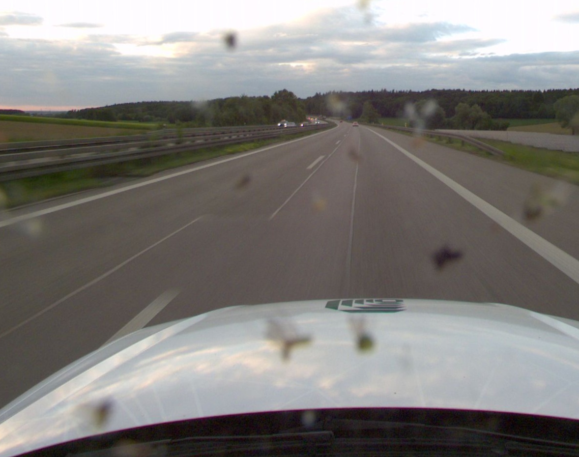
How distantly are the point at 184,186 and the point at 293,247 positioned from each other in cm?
649

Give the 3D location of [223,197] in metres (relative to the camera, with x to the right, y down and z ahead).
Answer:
(-1.29, -0.66, 10.16)

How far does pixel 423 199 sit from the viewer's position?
915cm

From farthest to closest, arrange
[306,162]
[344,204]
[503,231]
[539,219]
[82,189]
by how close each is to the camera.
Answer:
1. [306,162]
2. [82,189]
3. [344,204]
4. [539,219]
5. [503,231]

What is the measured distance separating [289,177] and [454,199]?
566 centimetres

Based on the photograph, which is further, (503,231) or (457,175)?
(457,175)

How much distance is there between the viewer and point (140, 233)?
7.27 meters

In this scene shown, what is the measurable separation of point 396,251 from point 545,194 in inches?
200

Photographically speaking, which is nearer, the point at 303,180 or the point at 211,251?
the point at 211,251

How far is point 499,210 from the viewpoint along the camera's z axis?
300 inches

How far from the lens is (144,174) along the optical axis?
15.5 meters

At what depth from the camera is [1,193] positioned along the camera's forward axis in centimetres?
1102

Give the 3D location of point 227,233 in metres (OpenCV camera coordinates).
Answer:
(-0.80, 0.03, 6.92)

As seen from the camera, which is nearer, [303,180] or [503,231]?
[503,231]

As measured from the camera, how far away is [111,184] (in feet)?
44.4

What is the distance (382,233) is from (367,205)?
2.12 meters

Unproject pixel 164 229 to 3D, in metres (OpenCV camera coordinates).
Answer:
(-1.72, -0.04, 7.32)

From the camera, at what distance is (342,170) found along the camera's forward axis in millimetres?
14746

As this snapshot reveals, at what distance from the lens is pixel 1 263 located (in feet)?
19.8

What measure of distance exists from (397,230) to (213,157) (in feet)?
52.8

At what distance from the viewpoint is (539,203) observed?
8012 mm

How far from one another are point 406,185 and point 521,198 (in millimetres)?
2877

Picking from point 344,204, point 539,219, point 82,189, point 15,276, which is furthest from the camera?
point 82,189
